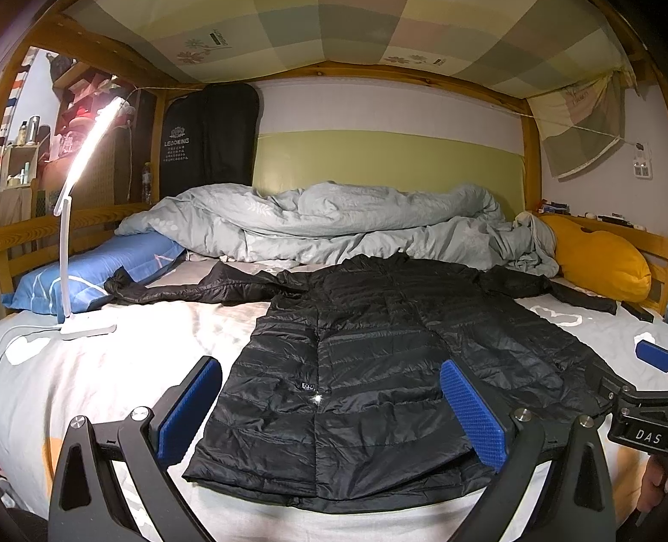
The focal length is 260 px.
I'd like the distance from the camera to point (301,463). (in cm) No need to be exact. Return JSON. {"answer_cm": 16}
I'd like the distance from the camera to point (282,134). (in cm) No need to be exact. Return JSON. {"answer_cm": 110}
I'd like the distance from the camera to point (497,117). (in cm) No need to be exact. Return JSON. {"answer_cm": 105}
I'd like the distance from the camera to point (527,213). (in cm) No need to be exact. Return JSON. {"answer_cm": 86}
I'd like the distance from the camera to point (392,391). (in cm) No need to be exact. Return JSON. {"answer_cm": 24}
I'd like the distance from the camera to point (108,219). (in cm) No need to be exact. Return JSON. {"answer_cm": 76}
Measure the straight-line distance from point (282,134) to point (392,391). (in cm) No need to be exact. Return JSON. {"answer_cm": 119}
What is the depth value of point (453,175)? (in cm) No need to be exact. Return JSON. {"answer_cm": 114}
